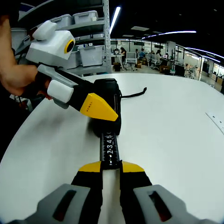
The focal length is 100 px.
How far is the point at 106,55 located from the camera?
88.7 centimetres

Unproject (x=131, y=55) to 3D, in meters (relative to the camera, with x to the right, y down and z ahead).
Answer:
(0.776, -2.296, 3.467)

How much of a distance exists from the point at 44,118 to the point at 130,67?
4505 millimetres

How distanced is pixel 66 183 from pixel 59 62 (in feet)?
0.653

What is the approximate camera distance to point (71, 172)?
111 millimetres

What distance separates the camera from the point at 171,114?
211 mm

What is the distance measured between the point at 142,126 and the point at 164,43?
6890mm

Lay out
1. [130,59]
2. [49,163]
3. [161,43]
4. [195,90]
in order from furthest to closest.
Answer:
[161,43], [130,59], [195,90], [49,163]

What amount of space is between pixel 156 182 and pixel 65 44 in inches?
9.71

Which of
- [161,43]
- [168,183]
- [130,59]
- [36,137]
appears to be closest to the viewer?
[168,183]

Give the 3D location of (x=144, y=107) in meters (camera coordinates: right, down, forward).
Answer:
(0.082, -0.011, 0.238)

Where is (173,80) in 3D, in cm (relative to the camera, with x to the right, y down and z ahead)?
(34.5, -17.8, 46.0)

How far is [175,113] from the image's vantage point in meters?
0.212

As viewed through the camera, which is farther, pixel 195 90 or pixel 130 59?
pixel 130 59

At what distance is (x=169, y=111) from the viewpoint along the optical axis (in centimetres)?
22.0

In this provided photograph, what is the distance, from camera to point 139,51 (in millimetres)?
5056

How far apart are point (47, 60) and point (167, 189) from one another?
0.807ft

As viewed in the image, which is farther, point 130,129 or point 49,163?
point 130,129

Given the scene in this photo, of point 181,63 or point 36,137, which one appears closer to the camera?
point 36,137

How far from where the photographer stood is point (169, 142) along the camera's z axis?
0.477 ft

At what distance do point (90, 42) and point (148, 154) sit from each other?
2516mm

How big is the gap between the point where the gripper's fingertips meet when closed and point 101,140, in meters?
0.038

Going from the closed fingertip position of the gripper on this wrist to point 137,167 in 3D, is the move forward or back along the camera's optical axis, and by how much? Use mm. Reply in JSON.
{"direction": "back", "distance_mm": 39}

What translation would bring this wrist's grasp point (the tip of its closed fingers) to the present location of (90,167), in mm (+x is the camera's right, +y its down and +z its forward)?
(-25, -11, -39)

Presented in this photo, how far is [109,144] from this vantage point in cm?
13.7

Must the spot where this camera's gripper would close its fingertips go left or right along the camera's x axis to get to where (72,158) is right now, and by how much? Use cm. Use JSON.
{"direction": "left", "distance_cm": 6.5}

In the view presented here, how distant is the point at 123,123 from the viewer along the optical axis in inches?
7.56
